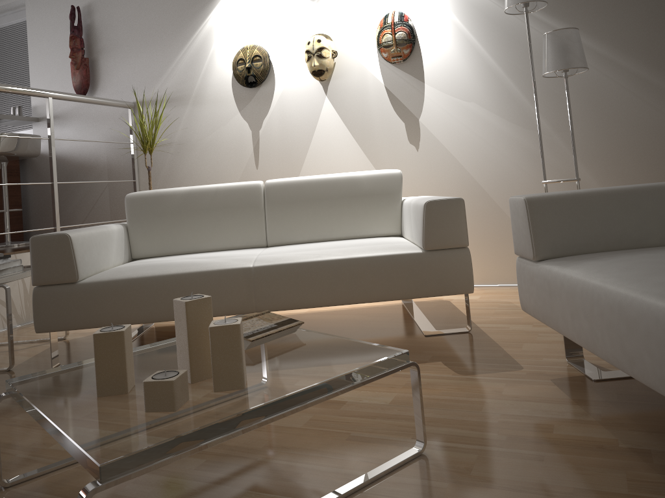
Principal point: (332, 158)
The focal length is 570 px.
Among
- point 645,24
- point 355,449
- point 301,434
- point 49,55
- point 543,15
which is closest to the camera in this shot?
point 355,449

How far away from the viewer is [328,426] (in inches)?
62.1

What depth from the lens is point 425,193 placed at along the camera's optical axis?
3.55 metres

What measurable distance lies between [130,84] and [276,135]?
141 cm

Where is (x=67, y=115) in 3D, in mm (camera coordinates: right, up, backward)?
(-2258, 362, -4851)

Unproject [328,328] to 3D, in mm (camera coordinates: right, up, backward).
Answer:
(-20, -811, -2703)

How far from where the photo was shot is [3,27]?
543 cm

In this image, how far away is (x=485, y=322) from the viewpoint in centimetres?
255

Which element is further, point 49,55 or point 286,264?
point 49,55

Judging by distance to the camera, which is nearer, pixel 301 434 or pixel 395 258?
pixel 301 434

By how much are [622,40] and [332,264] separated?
6.86 feet

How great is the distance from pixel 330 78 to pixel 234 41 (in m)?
0.84

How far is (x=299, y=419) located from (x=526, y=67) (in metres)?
2.44

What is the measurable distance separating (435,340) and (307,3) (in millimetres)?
2486

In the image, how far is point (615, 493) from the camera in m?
1.13

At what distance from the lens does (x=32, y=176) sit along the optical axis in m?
5.02

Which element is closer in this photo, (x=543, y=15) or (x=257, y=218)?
(x=257, y=218)

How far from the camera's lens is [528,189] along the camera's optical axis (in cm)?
330

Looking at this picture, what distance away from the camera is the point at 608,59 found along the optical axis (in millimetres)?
3143

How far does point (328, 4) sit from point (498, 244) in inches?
75.5

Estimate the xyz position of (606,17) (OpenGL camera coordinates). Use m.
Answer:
(1.52, 0.78, -3.15)

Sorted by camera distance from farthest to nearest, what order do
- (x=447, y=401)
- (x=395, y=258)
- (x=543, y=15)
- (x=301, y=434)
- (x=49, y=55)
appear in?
(x=49, y=55)
(x=543, y=15)
(x=395, y=258)
(x=447, y=401)
(x=301, y=434)

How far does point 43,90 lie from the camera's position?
12.4ft
